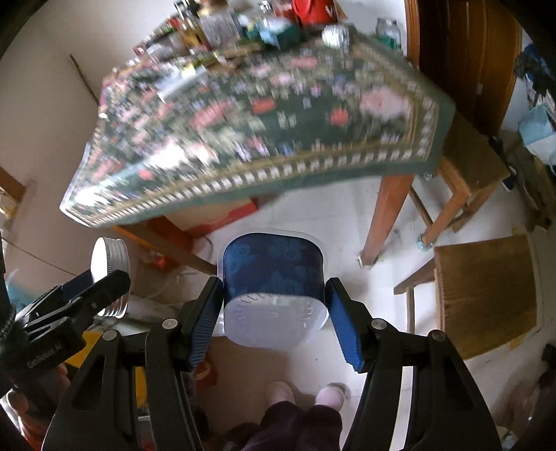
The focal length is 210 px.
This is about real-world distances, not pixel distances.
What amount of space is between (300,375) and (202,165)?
2.605ft

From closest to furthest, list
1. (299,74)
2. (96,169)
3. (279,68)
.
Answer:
(299,74)
(279,68)
(96,169)

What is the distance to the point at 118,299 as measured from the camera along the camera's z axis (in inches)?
4.68

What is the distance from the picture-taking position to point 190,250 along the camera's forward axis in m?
1.048

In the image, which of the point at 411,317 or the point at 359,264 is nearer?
the point at 411,317

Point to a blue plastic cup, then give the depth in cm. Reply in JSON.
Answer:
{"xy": [273, 288], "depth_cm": 9.5}

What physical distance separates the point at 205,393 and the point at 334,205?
1.054 m

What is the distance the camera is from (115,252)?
135 mm

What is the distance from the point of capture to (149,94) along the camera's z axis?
1.386ft

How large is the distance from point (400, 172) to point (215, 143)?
0.770ft

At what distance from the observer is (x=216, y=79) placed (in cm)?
29.9

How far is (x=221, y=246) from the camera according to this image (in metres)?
1.013

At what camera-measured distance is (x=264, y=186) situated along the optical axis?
0.938 ft

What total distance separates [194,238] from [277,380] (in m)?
0.791

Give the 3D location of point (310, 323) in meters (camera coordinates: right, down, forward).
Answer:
(0.020, 0.049, 0.103)

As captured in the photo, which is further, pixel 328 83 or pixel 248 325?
pixel 328 83

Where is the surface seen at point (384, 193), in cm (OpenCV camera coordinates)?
(20.7, -6.7, 35.2)

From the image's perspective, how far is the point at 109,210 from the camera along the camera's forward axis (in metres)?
0.344
